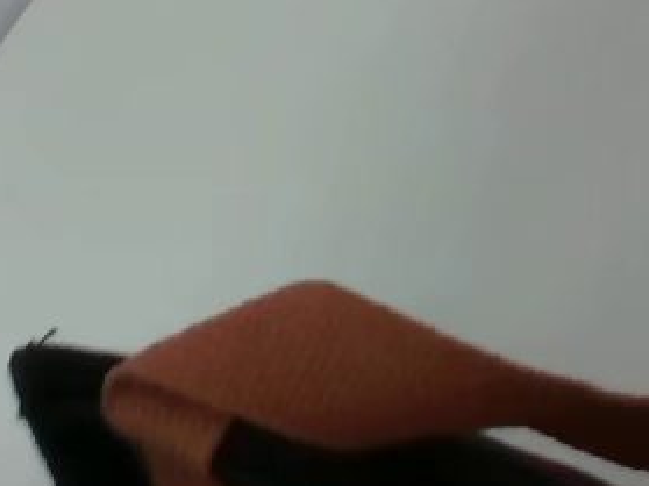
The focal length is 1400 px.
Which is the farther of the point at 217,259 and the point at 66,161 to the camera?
the point at 66,161

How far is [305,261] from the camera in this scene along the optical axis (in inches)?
21.58

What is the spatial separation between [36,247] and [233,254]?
0.135 m

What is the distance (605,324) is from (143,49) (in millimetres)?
333

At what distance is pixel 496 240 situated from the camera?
1.626 feet

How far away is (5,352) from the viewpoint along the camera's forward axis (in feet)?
2.081

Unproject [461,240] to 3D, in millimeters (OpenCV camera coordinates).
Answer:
(49, -1, 505)

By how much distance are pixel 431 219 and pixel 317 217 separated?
5.6cm

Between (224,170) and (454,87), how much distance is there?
0.376ft

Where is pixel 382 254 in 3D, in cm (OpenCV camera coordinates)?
(2.2, 0.4, 52.5)

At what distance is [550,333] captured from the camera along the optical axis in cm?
46.1

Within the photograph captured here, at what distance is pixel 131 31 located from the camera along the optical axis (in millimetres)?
720

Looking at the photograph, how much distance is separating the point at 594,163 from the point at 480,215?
4.4 cm

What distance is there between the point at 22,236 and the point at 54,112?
0.256ft

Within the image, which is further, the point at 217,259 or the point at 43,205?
the point at 43,205

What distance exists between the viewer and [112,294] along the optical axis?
24.04 inches

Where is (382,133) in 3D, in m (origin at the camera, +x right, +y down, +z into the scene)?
(0.023, -0.044, 0.561)

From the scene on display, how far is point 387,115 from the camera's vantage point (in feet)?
1.852

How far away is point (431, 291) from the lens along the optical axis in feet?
1.642

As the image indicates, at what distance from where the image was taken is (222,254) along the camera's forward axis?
0.580 metres
